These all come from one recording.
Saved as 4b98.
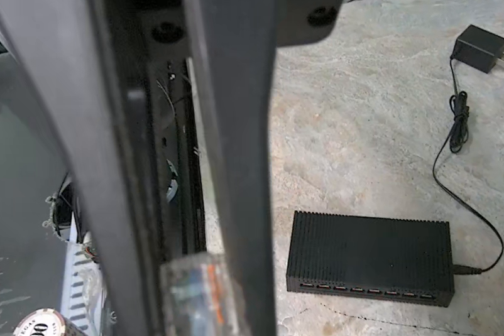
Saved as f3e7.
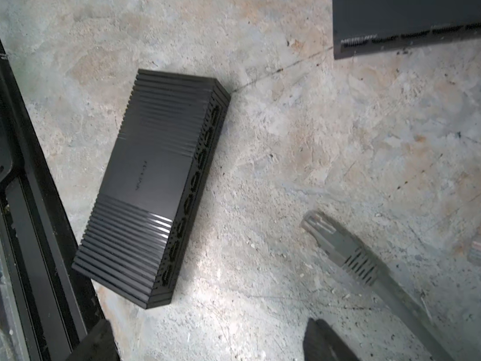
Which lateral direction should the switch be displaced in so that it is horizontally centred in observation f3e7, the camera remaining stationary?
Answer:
right
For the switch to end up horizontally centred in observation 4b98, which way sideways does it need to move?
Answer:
left
